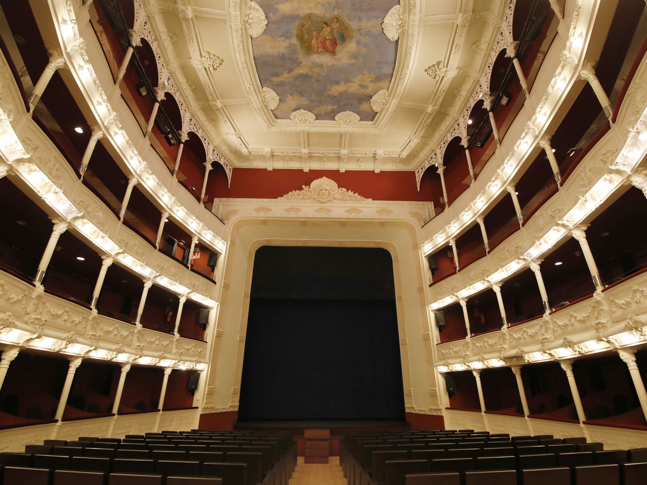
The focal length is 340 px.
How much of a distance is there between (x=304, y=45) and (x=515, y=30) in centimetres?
797

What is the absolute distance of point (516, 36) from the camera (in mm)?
12345

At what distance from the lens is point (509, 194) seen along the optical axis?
41.6ft

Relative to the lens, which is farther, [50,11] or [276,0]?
[276,0]

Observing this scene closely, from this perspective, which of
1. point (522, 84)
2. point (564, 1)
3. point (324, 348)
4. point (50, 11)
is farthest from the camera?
point (324, 348)

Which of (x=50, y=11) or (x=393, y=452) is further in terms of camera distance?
(x=50, y=11)

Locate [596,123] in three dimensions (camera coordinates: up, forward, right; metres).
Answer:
(3.53, 9.95, 8.14)

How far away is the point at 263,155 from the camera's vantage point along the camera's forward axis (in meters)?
18.7

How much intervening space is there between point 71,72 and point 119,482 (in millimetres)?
9321

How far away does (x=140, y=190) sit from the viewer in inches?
496

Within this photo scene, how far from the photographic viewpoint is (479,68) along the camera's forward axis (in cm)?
1386

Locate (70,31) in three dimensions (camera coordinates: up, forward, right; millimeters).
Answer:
(4941, 8140, -5903)

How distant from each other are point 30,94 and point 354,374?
754 inches

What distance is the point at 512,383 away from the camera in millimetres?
14258

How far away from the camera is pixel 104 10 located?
1097cm

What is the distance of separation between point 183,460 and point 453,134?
53.0ft

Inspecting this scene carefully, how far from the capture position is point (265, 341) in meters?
21.3

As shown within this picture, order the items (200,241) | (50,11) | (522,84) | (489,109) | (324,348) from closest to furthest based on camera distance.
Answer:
1. (50,11)
2. (522,84)
3. (489,109)
4. (200,241)
5. (324,348)

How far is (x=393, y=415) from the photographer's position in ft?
65.1

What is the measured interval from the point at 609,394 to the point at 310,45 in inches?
636

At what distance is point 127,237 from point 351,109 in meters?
11.4

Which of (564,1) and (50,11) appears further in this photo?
(564,1)

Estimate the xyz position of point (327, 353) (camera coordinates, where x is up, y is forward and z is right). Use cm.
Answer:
(-691, 2127, 26)
